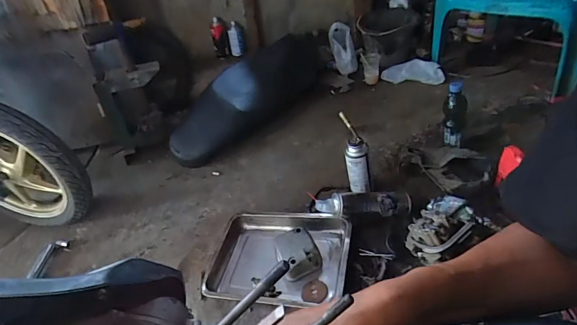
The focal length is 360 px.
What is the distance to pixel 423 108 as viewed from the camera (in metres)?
1.30

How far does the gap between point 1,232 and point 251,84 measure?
1.00 meters

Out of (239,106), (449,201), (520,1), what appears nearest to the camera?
(449,201)

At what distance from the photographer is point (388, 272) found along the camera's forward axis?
2.672ft

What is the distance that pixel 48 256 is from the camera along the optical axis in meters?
1.05

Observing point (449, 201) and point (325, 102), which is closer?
point (449, 201)

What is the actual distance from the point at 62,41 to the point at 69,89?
0.19 m

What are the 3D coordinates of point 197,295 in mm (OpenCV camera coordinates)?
(-231, 338, 915)

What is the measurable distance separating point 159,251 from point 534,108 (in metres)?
1.32

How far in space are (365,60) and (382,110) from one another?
0.23 meters

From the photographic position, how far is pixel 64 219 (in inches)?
44.33

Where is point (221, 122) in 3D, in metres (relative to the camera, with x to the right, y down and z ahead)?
(-0.259, -0.153, 1.393)

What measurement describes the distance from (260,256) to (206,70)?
1100mm

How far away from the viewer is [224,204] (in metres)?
1.18

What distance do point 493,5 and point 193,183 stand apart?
1142 mm

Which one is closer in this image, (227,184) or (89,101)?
(227,184)

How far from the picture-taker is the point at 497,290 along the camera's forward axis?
0.33 meters

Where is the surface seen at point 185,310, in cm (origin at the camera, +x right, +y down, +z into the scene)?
(-10.5, 15.0, 36.4)

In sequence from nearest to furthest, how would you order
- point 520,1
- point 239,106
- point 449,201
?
1. point 449,201
2. point 520,1
3. point 239,106

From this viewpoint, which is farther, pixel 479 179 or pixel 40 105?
pixel 40 105

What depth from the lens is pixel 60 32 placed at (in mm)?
1301

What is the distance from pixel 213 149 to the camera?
1373mm

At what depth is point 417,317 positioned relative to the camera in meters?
0.31
